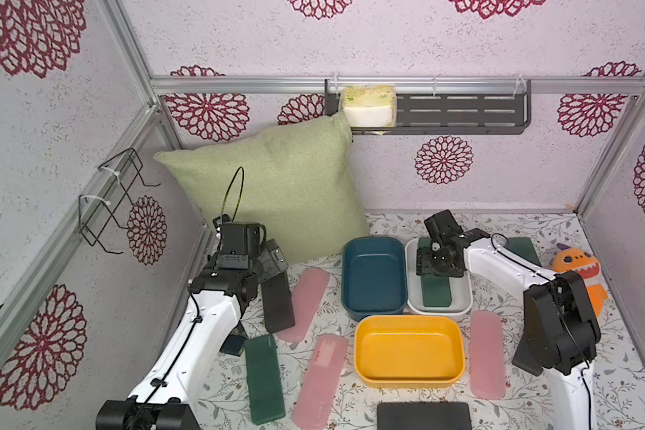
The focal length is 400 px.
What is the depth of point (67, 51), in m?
0.71
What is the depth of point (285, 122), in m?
1.03
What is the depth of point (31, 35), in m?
0.64
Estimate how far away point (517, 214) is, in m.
1.24
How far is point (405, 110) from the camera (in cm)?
94.9
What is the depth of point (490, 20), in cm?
85.8
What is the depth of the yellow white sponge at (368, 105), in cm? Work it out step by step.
Real size: about 12.2 cm
Edges: (342, 105), (394, 105)
Size in the image = 394 - 342 = 52 px
Depth = focal length * real size / size in the image = 400 * 12.2 / 52 = 93.8 cm
